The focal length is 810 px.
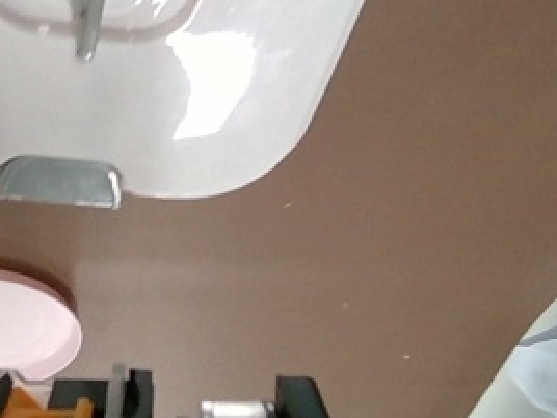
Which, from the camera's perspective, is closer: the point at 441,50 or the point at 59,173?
the point at 59,173

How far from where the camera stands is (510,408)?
1025 mm

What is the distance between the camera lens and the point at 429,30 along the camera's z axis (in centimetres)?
55.9

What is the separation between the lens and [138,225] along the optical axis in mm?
665

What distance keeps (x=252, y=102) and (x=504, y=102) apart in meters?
0.30

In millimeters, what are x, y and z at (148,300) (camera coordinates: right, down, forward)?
(-121, 84, 748)

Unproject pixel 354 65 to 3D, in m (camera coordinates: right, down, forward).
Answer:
(0.052, -0.101, 0.572)

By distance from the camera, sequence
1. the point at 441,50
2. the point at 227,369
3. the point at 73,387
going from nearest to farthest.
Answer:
the point at 73,387, the point at 441,50, the point at 227,369

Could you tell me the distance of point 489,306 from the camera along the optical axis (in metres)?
0.84

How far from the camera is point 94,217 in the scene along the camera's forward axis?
0.65 m

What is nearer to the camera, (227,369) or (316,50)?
(316,50)

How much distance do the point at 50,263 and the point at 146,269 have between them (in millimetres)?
84

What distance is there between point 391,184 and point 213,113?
317mm

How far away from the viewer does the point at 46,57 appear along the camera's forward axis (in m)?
0.34

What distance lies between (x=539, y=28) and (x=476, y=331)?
15.36 inches

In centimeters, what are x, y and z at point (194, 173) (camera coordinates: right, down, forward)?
(-4.3, -1.8, 41.0)

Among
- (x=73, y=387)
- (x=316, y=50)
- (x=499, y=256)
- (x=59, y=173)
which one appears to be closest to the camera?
(x=73, y=387)

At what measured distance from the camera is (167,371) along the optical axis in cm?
85.0

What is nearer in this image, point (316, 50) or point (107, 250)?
point (316, 50)

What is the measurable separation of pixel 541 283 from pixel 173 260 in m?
0.36

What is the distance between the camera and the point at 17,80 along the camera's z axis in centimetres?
34.7

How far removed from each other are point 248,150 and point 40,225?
304 millimetres

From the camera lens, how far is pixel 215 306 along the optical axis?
0.77 m
